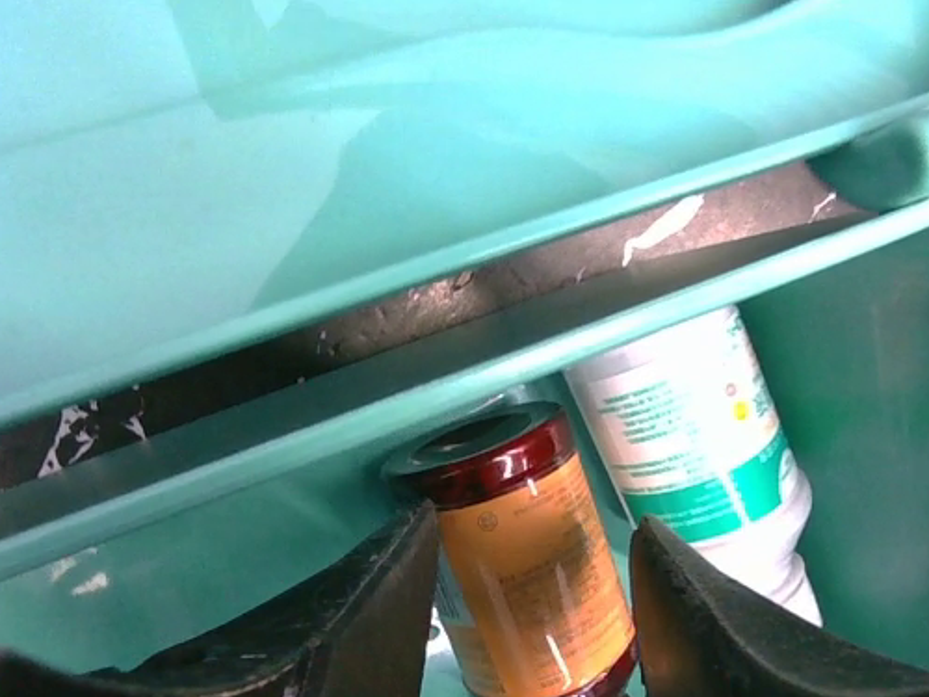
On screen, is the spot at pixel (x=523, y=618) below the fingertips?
yes

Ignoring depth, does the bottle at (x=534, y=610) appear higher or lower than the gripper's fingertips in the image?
lower

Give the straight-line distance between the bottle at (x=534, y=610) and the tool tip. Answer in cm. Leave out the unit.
1.6

